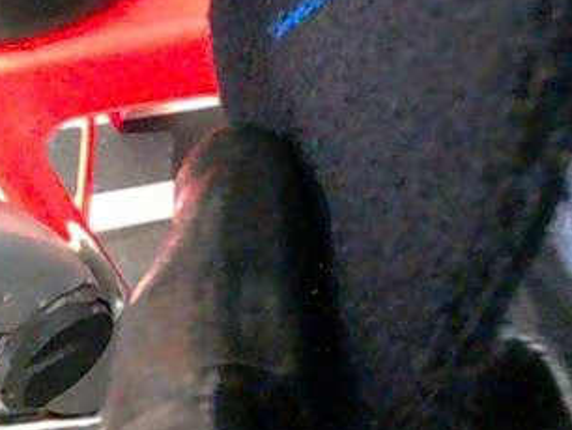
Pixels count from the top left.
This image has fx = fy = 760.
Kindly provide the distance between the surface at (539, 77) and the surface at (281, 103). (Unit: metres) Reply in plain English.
In the real scene, the surface at (539, 77) and the surface at (281, 103) are separated by 0.029 m, point to point.
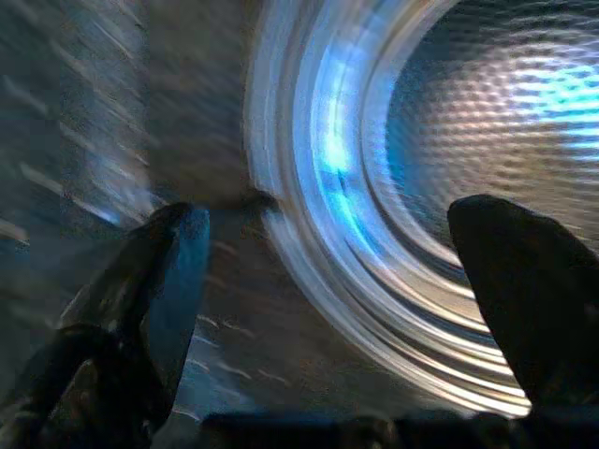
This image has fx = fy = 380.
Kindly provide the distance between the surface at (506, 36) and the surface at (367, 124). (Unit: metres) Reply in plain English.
In the real scene, the surface at (506, 36) and the surface at (367, 124) are separated by 0.164 m, point to point.
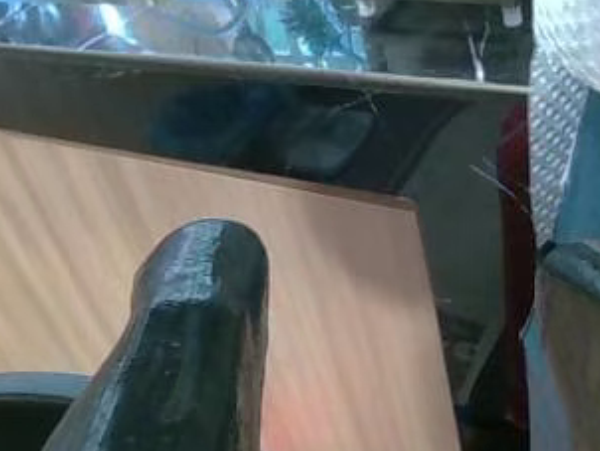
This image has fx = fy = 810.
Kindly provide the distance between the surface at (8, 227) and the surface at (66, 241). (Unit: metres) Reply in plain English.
In the real scene, the surface at (8, 227) and the surface at (66, 241) are separated by 0.089 m, point to point.
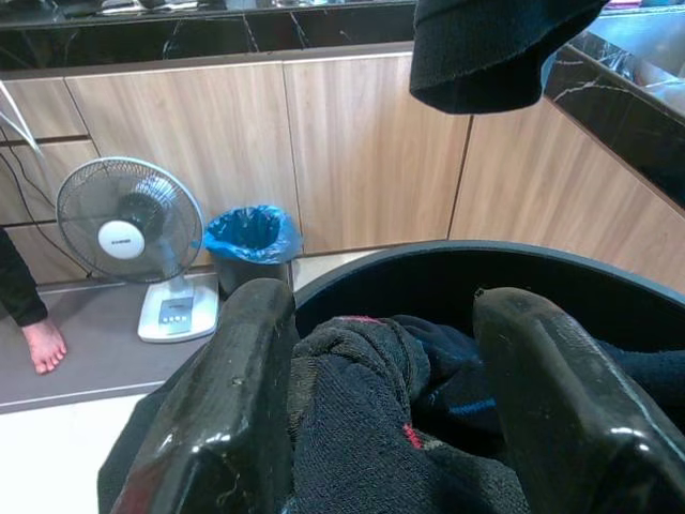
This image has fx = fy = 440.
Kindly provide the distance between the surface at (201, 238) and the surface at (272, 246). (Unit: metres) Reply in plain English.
In the real scene, the surface at (201, 238) and the surface at (272, 246) are separated by 0.190 m, point to point.
